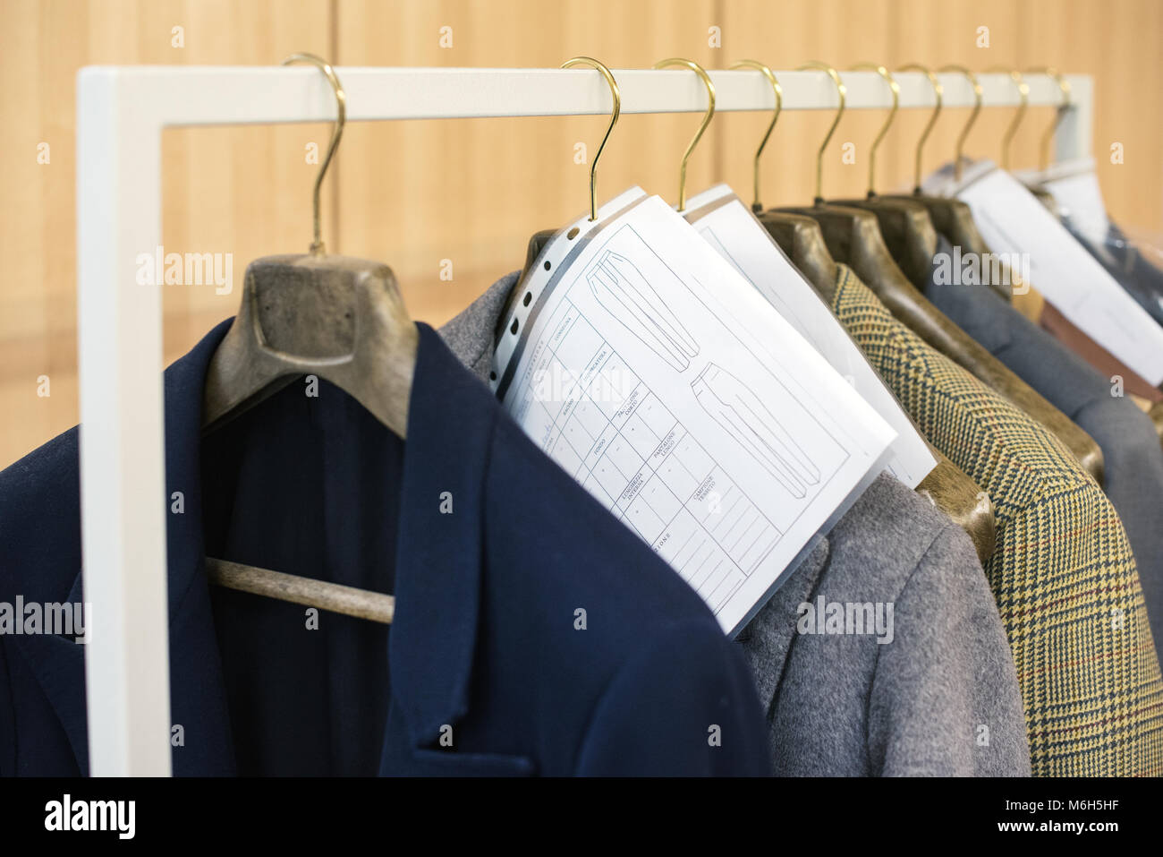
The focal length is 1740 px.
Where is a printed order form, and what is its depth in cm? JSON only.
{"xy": [684, 400], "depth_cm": 110.3}
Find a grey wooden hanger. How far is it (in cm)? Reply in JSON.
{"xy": [314, 342], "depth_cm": 101.2}
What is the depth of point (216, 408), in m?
1.074
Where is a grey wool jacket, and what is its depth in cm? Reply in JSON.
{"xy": [859, 673], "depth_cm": 111.0}
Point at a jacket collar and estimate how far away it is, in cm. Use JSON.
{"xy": [417, 561], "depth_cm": 99.9}
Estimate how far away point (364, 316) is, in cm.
99.1
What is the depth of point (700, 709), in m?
0.969
